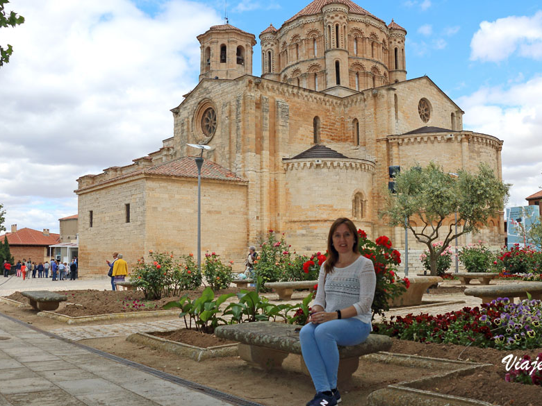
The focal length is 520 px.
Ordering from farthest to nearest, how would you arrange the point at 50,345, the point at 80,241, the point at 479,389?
the point at 80,241 → the point at 50,345 → the point at 479,389

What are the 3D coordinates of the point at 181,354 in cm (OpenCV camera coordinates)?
(-112, 190, 664)

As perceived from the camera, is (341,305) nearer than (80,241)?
Yes

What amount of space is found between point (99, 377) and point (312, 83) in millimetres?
34059

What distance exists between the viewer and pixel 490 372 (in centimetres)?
444

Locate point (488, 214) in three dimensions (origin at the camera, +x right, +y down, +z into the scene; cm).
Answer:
(763, 39, 1777)

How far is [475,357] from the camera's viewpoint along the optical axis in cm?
517

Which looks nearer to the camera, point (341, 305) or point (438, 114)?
point (341, 305)

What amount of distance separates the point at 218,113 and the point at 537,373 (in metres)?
29.5

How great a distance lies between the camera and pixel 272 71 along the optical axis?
4227cm

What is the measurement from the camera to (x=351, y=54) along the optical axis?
122ft

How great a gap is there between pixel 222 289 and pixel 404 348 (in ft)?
32.7

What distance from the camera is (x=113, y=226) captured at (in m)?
29.0

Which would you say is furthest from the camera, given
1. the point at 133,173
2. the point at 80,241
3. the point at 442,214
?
the point at 80,241

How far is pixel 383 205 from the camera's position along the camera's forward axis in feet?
99.6

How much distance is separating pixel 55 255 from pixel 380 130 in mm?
43084

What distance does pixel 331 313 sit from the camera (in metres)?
4.36

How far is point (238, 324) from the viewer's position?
6.01 meters

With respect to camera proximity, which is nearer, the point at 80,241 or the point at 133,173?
the point at 133,173

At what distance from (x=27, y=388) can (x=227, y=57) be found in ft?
112

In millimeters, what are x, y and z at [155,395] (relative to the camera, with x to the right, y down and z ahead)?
(-1012, 1696, 4669)

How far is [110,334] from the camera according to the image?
8.83m

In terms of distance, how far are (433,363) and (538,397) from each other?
5.52 ft
